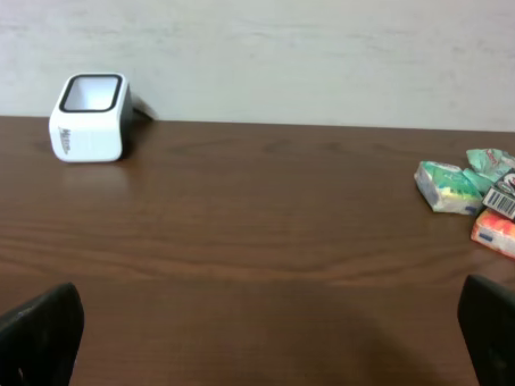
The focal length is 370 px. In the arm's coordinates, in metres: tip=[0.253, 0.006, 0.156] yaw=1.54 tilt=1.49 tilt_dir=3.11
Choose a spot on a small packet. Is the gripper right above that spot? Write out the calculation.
Small packet: pixel (448, 191)
Spot straight below the gripper: below the image
Error right in the image ~ 0.202 m
Error up in the image ~ 0.284 m
Image right, in the arm's axes = (cos(yaw), sin(yaw)) = (cos(1.54), sin(1.54)) = (0.031, 1.000)
Image up, in the arm's axes = (-sin(yaw), cos(yaw)) = (-1.000, 0.031)
Move = error right * image right + error up * image up = 0.202 * (0.031, 1.000) + 0.284 * (-1.000, 0.031) = (-0.278, 0.211) m
Goal = tip + move = (0.253, 0.006) + (-0.278, 0.211) = (-0.025, 0.217) m
Length of the move = sqrt((-0.278)**2 + 0.211**2) = 0.349 m
Lined up (within 0.02 m)? 0.349 >= 0.02, so no
